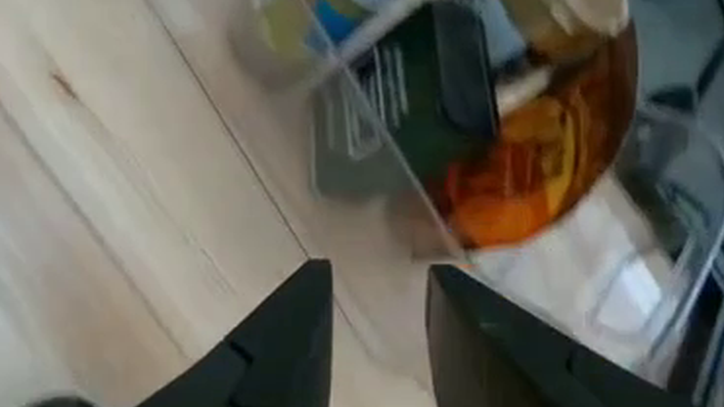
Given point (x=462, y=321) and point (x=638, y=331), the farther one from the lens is point (x=638, y=331).
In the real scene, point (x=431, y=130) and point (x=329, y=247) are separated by 77 mm, point to point.
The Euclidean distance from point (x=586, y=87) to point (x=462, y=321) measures 201 mm.
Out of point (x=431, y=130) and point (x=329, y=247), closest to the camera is point (x=431, y=130).
